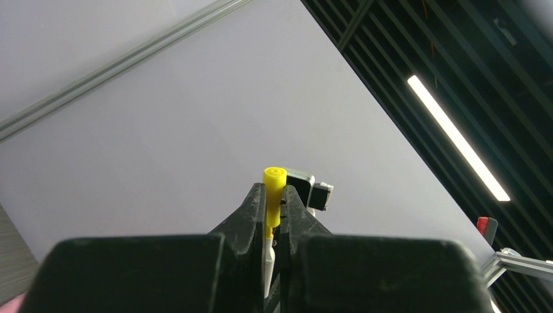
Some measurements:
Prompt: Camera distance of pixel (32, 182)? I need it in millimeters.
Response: about 667 millimeters

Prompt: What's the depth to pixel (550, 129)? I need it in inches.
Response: about 86.2 inches

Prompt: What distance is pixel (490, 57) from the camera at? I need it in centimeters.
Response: about 227.6 centimeters

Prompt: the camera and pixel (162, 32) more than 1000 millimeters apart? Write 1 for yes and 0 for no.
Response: 0

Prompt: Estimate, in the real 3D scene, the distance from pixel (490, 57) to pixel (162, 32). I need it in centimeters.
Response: about 261.1 centimeters

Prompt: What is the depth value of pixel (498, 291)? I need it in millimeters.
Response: about 3214 millimeters

